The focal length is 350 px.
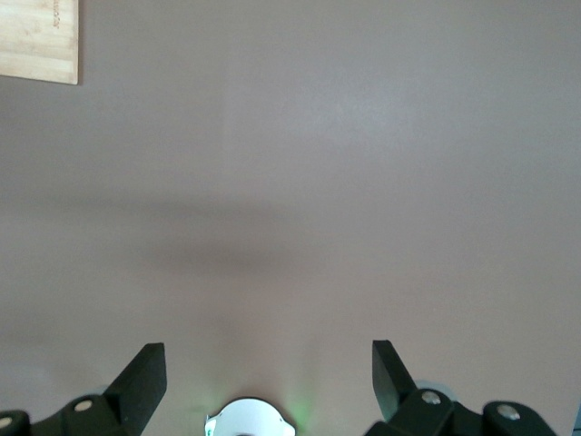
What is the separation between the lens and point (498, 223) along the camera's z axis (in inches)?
25.52

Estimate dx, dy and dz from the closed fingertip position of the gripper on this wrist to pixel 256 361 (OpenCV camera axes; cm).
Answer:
(-6.3, 23.0, 55.0)

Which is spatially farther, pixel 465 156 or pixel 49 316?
pixel 49 316

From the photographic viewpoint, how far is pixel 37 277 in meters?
0.686

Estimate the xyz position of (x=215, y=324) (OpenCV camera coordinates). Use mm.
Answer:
(-154, 210, 699)

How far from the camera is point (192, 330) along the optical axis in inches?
27.65

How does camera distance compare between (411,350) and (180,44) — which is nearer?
(180,44)

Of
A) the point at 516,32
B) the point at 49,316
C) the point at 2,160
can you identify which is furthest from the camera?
the point at 49,316

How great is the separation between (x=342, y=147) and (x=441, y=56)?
22.5cm

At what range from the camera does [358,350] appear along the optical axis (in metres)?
0.704

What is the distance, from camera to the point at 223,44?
59.7cm

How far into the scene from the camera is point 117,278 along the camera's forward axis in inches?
26.92

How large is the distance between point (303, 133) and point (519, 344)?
0.595m

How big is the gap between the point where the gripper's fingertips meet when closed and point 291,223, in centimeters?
49.5

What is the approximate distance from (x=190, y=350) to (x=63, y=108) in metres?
0.514

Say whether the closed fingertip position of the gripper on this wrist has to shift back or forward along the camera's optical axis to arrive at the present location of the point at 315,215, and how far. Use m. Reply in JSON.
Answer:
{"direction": "forward", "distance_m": 0.488}

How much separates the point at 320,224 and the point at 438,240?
0.223 meters

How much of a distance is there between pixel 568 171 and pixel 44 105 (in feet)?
3.111

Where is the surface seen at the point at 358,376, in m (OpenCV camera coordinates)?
(0.134, 0.321, 0.715)

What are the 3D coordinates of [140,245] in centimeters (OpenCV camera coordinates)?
(-29.2, 5.0, 66.9)

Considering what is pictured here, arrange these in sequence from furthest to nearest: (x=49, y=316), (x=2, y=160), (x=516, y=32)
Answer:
(x=49, y=316), (x=2, y=160), (x=516, y=32)

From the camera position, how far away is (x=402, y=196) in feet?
2.106

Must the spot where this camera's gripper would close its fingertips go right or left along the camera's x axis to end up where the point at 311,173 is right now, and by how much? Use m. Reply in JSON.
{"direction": "right", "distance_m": 0.045}

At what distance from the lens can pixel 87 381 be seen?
0.730 m

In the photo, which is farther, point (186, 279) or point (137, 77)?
point (186, 279)

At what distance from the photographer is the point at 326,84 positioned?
23.86 inches

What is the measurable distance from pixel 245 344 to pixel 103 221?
36.5 centimetres
